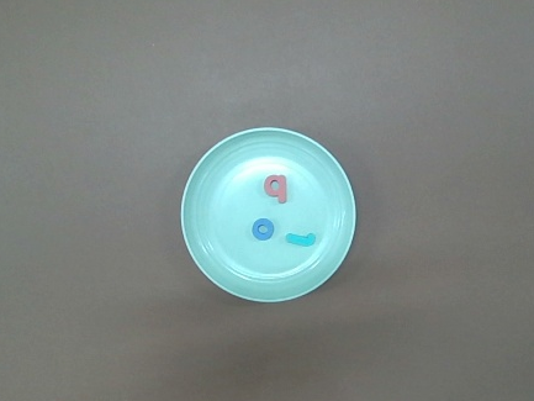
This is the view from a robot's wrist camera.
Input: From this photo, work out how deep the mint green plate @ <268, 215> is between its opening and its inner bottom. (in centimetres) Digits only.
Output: 2
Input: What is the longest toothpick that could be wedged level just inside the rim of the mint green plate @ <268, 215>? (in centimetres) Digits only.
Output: 19
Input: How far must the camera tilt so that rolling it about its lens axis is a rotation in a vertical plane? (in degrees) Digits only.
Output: 86
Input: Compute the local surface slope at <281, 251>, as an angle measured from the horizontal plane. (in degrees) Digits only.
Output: 3
